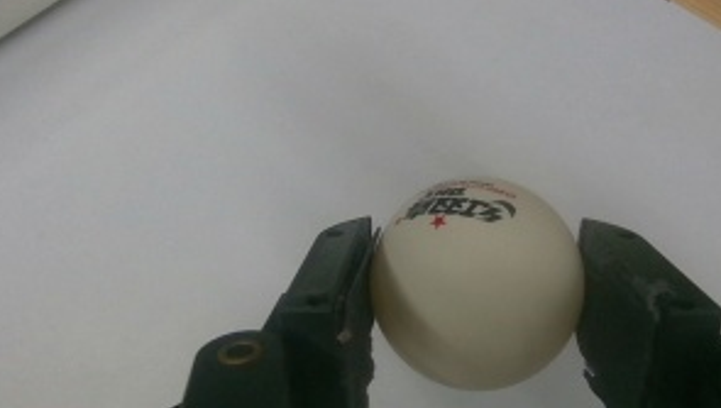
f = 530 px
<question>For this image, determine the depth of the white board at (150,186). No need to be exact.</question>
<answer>Looks like 0.24 m.</answer>
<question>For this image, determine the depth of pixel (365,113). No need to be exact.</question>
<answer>Looks like 0.25 m.</answer>
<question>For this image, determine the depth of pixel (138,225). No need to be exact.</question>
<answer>Looks like 0.23 m.</answer>
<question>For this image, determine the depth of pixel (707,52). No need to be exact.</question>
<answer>Looks like 0.25 m.</answer>
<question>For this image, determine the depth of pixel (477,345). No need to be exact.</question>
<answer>Looks like 0.08 m.</answer>
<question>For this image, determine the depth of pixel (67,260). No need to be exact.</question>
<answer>Looks like 0.23 m.</answer>
